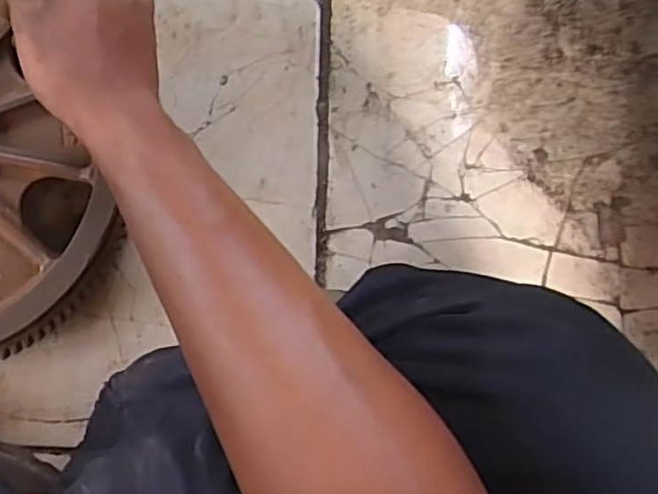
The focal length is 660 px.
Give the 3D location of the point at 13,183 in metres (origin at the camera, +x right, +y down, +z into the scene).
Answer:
(-0.219, -0.043, 0.426)

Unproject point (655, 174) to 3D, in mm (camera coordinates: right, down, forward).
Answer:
(229, -56, 549)

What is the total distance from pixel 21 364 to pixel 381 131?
1.056 feet

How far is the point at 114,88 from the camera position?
30.2 cm

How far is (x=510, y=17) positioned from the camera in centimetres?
51.9

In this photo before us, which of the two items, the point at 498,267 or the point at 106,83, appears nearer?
the point at 106,83

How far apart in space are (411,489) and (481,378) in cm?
7.4

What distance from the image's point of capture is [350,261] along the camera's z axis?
51.4 cm

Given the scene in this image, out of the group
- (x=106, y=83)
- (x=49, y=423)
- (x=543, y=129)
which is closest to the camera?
(x=106, y=83)

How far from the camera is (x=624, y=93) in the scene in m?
0.539

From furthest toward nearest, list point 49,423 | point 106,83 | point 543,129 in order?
point 543,129 → point 49,423 → point 106,83

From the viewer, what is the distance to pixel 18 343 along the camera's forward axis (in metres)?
0.432

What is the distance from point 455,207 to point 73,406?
1.052 ft

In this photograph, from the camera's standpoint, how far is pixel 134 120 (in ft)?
0.987

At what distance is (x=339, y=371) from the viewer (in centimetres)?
28.0

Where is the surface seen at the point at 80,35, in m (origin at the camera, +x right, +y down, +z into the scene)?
(-0.121, -0.103, 0.299)

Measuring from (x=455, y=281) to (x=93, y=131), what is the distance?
19.5cm

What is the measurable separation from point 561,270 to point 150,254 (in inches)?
13.41

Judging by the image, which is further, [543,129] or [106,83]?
[543,129]

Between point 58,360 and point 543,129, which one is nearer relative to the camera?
point 58,360

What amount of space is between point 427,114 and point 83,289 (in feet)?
0.933

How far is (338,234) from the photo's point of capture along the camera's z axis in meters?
0.515

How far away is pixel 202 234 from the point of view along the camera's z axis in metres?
0.295
